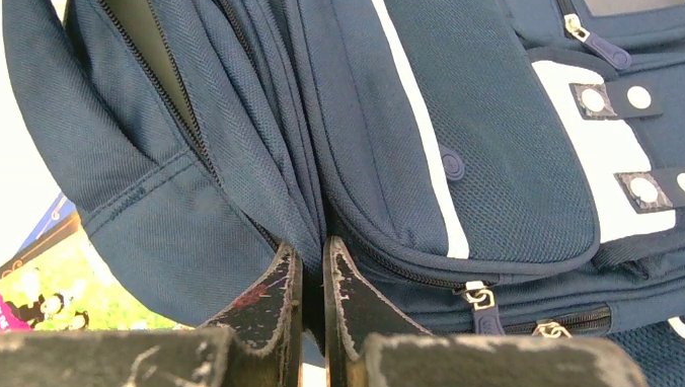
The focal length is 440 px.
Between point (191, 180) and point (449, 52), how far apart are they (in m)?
0.131

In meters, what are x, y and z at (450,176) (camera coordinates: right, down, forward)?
(0.041, -0.006, 0.166)

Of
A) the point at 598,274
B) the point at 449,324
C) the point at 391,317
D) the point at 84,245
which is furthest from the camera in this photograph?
the point at 84,245

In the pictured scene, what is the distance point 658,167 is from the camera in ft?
0.752

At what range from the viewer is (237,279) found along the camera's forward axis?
0.166 metres

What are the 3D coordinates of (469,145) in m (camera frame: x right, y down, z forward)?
(0.052, -0.020, 0.181)

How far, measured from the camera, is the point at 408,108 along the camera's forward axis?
171 millimetres

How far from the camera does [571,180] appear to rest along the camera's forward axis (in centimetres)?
19.1

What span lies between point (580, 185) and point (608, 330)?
0.068 meters

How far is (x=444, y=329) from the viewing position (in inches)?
6.56

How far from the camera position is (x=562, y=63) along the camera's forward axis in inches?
9.55

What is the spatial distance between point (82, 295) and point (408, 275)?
239mm

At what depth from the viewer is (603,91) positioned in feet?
0.789

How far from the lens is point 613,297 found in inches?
7.90

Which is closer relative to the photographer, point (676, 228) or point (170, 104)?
point (170, 104)

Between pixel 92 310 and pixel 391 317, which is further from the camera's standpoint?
pixel 92 310

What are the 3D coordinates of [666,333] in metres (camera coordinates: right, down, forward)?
(0.158, 0.068, 0.217)

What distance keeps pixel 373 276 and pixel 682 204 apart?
16.8 centimetres

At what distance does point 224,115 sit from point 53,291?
23.6 cm

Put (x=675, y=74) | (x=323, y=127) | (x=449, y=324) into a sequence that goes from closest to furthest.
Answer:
(x=323, y=127) → (x=449, y=324) → (x=675, y=74)

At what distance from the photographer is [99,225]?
0.555 ft

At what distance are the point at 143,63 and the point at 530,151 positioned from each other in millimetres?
160

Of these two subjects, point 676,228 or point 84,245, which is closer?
point 676,228
